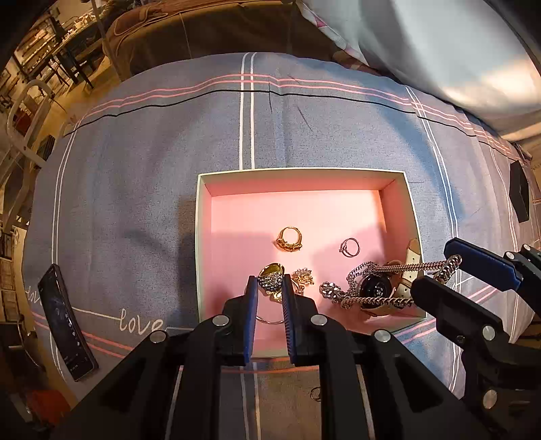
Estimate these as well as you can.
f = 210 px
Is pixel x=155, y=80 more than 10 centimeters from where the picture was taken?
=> yes
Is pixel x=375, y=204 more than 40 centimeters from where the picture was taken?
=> no
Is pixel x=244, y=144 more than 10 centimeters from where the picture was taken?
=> yes
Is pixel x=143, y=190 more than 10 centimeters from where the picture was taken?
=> yes
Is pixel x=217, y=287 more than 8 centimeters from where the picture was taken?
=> yes
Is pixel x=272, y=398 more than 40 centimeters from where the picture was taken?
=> no
